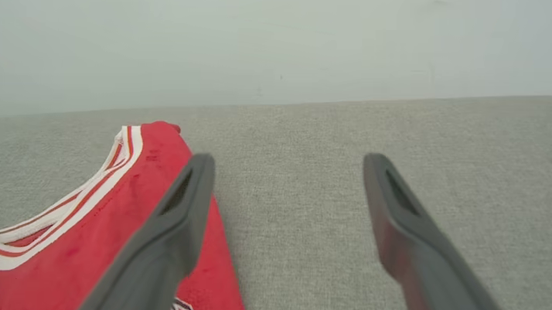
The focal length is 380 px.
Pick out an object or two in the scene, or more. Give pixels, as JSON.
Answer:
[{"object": "garment", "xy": [24, 285]}]

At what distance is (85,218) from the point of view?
0.239 meters

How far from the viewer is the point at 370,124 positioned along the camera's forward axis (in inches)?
14.91

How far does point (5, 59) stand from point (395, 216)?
0.751 m

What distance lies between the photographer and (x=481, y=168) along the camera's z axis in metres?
0.305

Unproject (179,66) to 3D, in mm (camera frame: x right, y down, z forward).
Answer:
(-154, -142, 600)

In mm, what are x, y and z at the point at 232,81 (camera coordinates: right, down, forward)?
(-70, -119, 604)

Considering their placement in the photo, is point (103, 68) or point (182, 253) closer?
point (182, 253)

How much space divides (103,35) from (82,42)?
0.135 feet

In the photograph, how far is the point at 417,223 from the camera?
0.259 feet

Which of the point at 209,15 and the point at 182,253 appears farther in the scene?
the point at 209,15

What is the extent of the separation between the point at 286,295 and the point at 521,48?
20.17 inches

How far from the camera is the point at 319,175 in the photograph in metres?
0.313

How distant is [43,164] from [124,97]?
29.2 cm

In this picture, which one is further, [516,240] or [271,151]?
[271,151]

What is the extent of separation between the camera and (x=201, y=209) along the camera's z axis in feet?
0.305

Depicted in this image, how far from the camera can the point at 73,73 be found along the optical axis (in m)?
0.628

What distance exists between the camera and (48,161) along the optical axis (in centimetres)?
37.6
